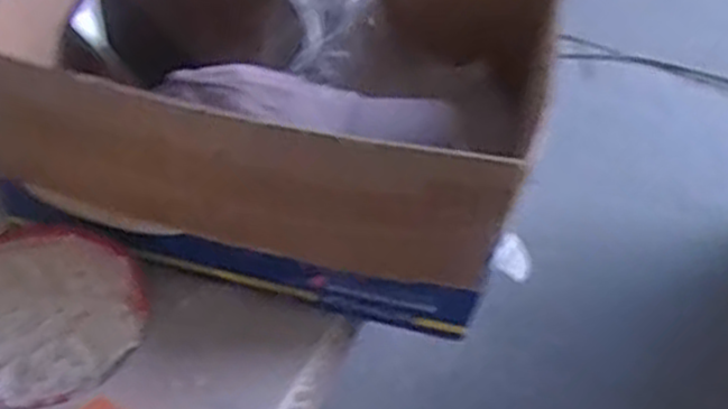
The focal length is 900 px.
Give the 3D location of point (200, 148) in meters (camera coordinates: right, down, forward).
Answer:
(-0.119, -0.041, 0.646)

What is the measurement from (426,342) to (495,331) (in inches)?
6.46

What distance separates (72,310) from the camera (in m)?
0.665

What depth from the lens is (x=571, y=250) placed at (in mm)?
1927

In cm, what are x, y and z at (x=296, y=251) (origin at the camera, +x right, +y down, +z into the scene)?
(-5.2, 3.6, 69.2)

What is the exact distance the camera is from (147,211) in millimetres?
704

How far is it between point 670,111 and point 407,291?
68.17 inches

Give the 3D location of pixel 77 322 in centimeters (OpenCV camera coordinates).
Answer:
(-21.7, 8.9, 66.6)

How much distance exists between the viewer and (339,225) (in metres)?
0.668

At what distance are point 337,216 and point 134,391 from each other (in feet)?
0.650

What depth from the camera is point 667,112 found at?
7.458ft

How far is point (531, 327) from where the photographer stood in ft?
5.883

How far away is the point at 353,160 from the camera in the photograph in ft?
2.055

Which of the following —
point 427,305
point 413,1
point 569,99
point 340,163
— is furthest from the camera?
point 569,99

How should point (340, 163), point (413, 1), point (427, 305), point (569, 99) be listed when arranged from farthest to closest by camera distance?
point (569, 99) → point (413, 1) → point (427, 305) → point (340, 163)

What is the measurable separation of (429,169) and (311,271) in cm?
14.3

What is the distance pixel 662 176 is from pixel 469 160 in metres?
1.612

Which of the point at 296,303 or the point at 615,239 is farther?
the point at 615,239

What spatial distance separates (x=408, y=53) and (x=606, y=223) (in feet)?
4.125

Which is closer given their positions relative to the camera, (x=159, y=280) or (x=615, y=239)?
(x=159, y=280)

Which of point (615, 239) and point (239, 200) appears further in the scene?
point (615, 239)

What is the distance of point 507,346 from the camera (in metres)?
1.763

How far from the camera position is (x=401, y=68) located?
2.716ft
